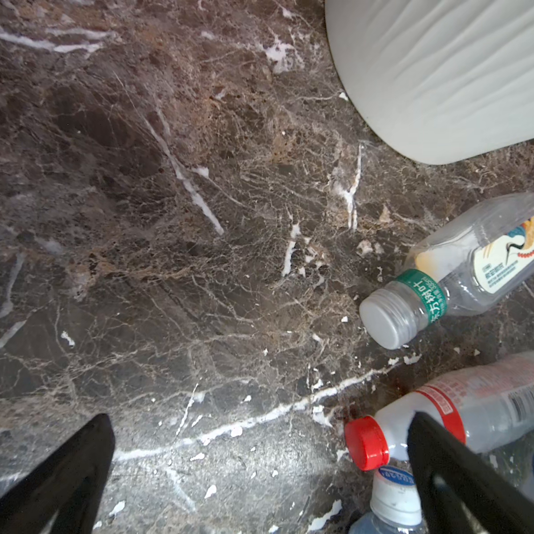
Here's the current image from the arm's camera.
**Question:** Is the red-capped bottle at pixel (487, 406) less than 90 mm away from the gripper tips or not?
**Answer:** No.

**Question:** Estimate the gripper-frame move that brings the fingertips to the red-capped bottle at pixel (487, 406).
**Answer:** 176 mm right, 108 mm down, 92 mm forward.

